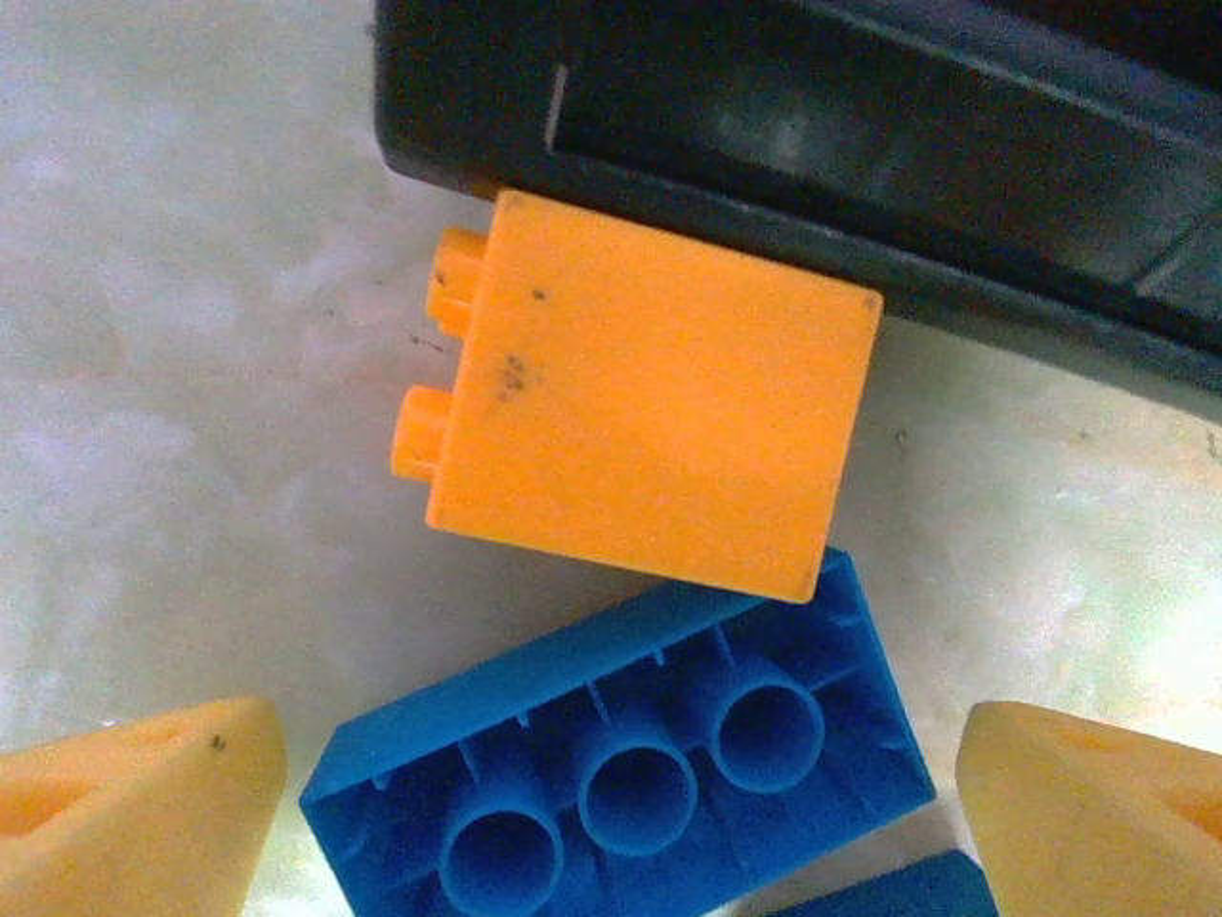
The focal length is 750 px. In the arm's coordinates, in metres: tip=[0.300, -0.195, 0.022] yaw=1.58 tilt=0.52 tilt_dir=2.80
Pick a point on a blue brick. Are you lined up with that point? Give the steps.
Blue brick: at (631, 765)
Spot straight below the gripper: (619, 692)
Error right in the picture ≈ -0.001 m
Error up in the picture ≈ -0.003 m
Picture right, in the arm's axes = (cos(yaw), sin(yaw)) = (cos(1.58), sin(1.58)) = (-0.009, 1.000)
Picture up, in the arm's axes = (-sin(yaw), cos(yaw)) = (-1.000, -0.009)
Move = error right × picture right + error up × picture up = -0.001 × (-0.009, 1.000) + (-0.003) × (-1.000, -0.009) = (0.003, -0.001) m
Target = tip + move = (0.300, -0.195) + (0.003, -0.001) = (0.303, -0.196) m
Length of the move = √(0.003² + (-0.001)²) = 0.003 m
Lined up (within 0.02 m)? 0.003 < 0.02, so yes
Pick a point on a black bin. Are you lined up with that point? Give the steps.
Black bin: at (860, 115)
Spot straight below the gripper: (619, 692)
Error right in the picture ≈ 0.015 m
Error up in the picture ≈ 0.060 m
Picture right, in the arm's axes = (cos(yaw), sin(yaw)) = (cos(1.58), sin(1.58)) = (-0.009, 1.000)
Picture up, in the arm's axes = (-sin(yaw), cos(yaw)) = (-1.000, -0.009)
Move = error right × picture right + error up × picture up = 0.015 × (-0.009, 1.000) + 0.060 × (-1.000, -0.009) = (-0.060, 0.014) m
Target = tip + move = (0.300, -0.195) + (-0.060, 0.014) = (0.240, -0.181) m
Length of the move = √((-0.060)² + 0.014²) = 0.062 m
Lined up (within 0.02 m)? 0.062 ≥ 0.02, so no
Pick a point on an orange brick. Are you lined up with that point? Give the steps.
Orange brick: at (640, 402)
Spot straight below the gripper: (619, 692)
Error right in the picture ≈ -0.003 m
Error up in the picture ≈ 0.036 m
Picture right, in the arm's axes = (cos(yaw), sin(yaw)) = (cos(1.58), sin(1.58)) = (-0.009, 1.000)
Picture up, in the arm's axes = (-sin(yaw), cos(yaw)) = (-1.000, -0.009)
Move = error right × picture right + error up × picture up = -0.003 × (-0.009, 1.000) + 0.036 × (-1.000, -0.009) = (-0.036, -0.003) m
Target = tip + move = (0.300, -0.195) + (-0.036, -0.003) = (0.264, -0.198) m
Length of the move = √((-0.036)² + (-0.003)²) = 0.036 m
Lined up (within 0.02 m)? 0.036 ≥ 0.02, so no
